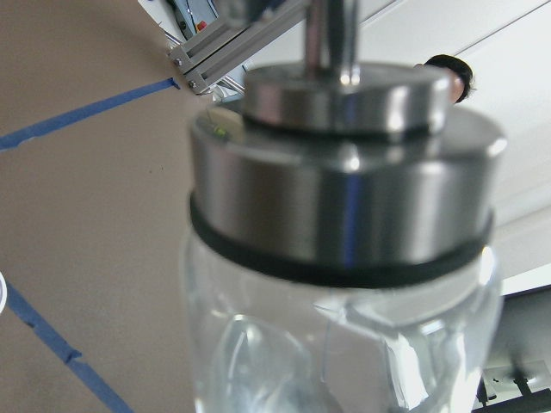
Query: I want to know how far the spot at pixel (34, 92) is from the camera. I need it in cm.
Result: 30.5 centimeters
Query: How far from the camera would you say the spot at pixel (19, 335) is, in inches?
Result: 8.6 inches
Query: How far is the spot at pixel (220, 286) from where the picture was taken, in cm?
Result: 31.2 centimeters
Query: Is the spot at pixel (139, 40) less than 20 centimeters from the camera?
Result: no
